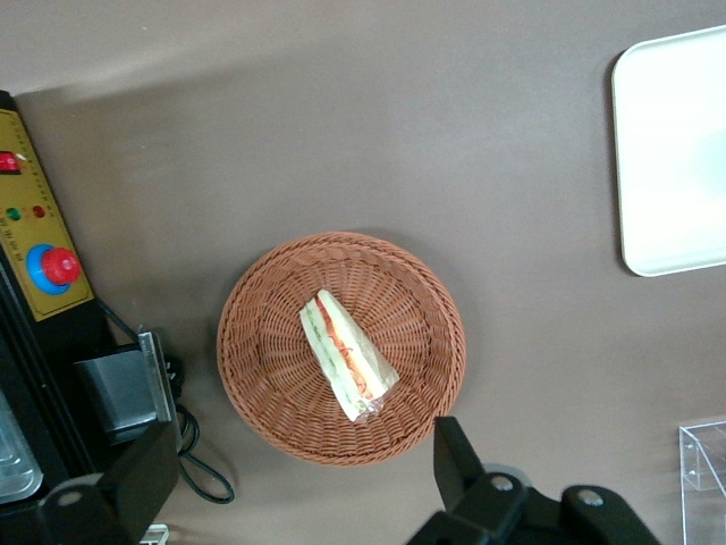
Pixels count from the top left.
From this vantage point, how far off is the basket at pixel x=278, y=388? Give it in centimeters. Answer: 57.3
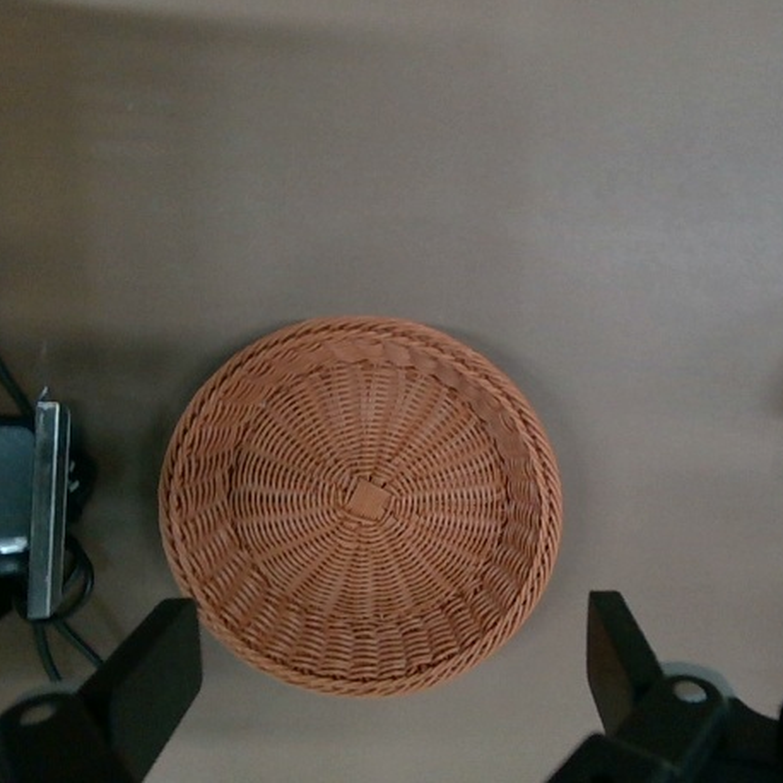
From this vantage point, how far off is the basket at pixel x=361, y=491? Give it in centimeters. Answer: 52.2
